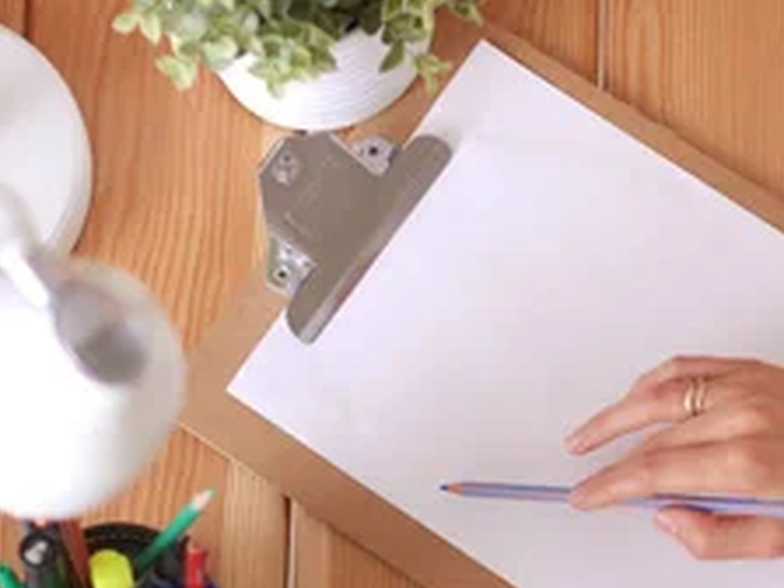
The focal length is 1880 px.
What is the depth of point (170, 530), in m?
0.840
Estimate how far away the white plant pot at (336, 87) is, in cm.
90.8
